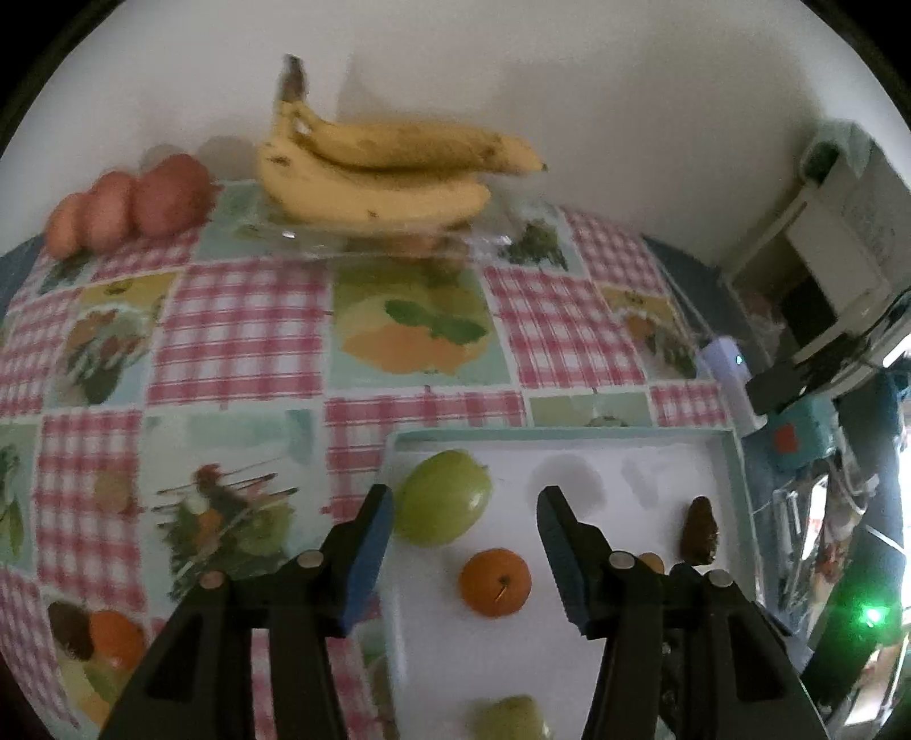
The photo shows the green fruit seen at (444, 494), relative to the white tray seen at (627, 481), on the left.
toward the green fruit seen at (444, 494), the camera-relative depth direction for the white tray seen at (627, 481): closer
